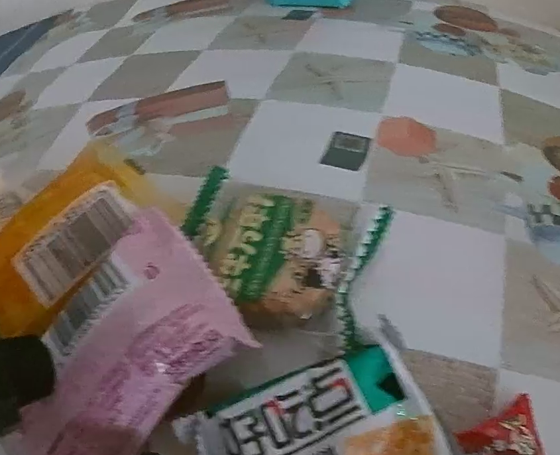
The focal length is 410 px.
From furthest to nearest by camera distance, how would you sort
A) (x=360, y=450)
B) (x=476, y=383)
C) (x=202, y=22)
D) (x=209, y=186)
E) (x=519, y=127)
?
1. (x=202, y=22)
2. (x=519, y=127)
3. (x=209, y=186)
4. (x=476, y=383)
5. (x=360, y=450)

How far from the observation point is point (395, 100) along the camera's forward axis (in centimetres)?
21.8

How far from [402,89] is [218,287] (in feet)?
0.543

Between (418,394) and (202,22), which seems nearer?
(418,394)

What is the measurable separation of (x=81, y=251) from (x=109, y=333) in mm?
43

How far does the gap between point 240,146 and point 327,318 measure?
105 millimetres

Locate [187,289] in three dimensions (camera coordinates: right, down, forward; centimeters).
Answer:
(-2.8, 1.8, 12.1)

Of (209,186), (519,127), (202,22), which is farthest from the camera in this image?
(202,22)

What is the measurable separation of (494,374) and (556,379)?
28mm

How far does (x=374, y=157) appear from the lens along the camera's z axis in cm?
19.1

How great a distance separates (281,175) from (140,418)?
0.402 ft

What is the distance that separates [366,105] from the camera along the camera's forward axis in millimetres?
216

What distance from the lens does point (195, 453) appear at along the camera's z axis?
122 mm

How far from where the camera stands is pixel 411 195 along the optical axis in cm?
17.6

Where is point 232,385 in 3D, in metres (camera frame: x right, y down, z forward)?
(-0.018, 0.055, 0.136)

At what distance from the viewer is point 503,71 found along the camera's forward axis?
0.238m

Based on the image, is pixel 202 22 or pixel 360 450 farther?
pixel 202 22

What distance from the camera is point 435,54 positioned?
0.250 meters

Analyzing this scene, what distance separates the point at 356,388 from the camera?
0.103m

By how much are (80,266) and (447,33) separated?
11.33 inches

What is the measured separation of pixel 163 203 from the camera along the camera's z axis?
6.47 inches

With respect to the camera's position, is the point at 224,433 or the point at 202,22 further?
the point at 202,22

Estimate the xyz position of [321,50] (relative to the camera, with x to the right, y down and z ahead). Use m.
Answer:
(0.024, -0.122, 0.258)
